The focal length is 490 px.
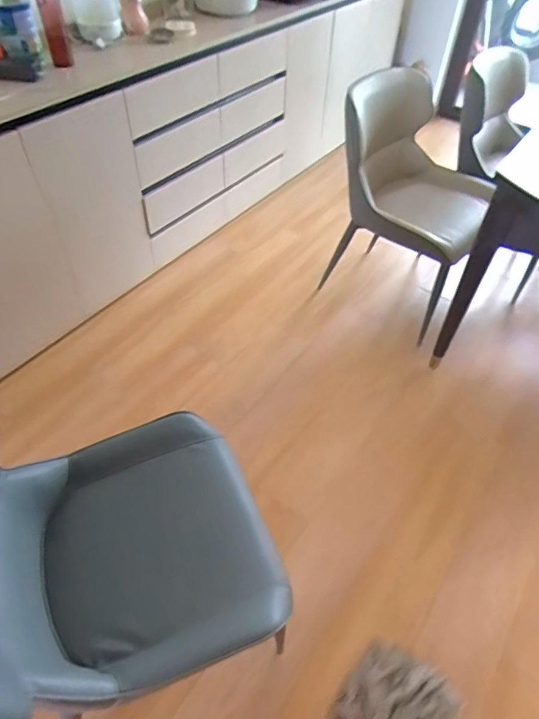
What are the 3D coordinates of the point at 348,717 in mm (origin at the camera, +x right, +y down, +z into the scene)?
(175, 791, 1075)

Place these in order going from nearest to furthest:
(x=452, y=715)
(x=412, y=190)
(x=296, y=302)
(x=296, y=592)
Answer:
(x=452, y=715) → (x=296, y=592) → (x=412, y=190) → (x=296, y=302)

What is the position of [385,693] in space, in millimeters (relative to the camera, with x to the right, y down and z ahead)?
(262, 753, 1099)

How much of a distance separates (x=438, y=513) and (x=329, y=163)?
2051mm

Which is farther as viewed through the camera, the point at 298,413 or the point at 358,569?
the point at 298,413

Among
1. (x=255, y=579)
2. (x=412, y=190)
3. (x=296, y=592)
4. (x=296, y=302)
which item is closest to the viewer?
(x=255, y=579)

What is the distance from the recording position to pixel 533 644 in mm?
1185

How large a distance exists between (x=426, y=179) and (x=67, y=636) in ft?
5.563

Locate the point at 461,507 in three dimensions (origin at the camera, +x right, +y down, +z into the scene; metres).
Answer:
(0.573, 0.441, 1.451)

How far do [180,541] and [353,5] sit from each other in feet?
8.358

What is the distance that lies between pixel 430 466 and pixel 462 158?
112.0 cm

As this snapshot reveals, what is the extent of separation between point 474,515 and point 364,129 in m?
1.245

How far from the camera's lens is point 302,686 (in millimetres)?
1131

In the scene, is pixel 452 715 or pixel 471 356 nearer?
pixel 452 715

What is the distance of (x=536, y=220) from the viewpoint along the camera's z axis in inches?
50.69

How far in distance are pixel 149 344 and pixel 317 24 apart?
5.369ft

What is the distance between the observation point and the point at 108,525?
0.917 meters

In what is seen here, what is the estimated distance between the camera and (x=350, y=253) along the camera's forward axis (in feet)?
7.107

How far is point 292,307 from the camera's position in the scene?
1.964 meters

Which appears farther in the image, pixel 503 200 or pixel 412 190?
pixel 412 190

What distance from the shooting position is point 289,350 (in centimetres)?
181.7

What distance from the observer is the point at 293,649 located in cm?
118.4

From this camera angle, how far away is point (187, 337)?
182.5 cm
